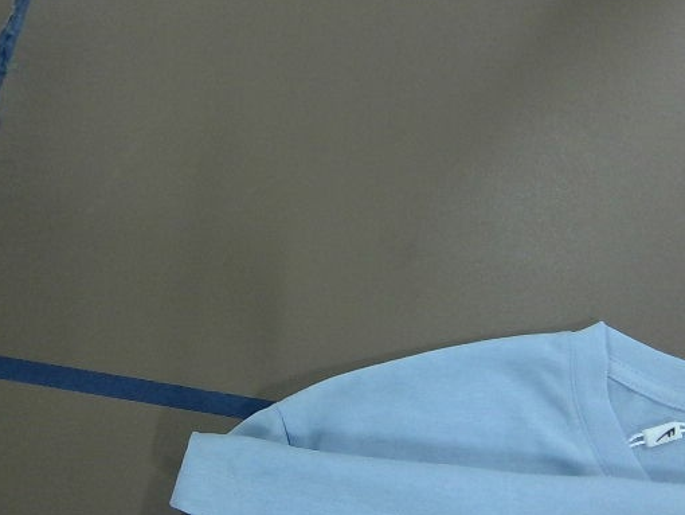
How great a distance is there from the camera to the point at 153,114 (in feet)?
1.05

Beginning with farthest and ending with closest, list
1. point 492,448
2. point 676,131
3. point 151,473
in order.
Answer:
point 676,131, point 492,448, point 151,473

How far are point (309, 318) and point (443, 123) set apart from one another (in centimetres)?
13.0

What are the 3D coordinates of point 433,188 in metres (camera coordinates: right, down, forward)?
(0.047, -0.036, 0.329)

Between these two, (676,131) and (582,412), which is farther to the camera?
(676,131)

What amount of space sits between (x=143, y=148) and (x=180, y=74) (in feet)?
0.15

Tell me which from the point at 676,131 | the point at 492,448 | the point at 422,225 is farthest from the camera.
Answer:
the point at 676,131

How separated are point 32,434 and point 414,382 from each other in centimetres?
17.4

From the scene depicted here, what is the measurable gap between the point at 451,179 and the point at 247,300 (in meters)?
0.12

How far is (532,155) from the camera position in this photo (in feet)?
1.12

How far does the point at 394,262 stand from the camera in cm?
31.4

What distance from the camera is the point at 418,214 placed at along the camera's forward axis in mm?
324

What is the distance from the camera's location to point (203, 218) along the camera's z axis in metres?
0.31

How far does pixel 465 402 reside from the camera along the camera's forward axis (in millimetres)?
297

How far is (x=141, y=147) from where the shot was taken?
0.31 metres

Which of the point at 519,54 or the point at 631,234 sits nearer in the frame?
the point at 631,234

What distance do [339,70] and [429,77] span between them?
0.05 m

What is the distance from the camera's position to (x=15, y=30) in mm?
322

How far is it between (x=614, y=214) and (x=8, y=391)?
312mm

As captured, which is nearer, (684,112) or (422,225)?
(422,225)

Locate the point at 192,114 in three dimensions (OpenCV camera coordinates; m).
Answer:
(-0.078, -0.074, 0.322)

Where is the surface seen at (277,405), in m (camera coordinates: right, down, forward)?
(-0.029, 0.066, 0.277)

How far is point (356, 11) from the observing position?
353 millimetres
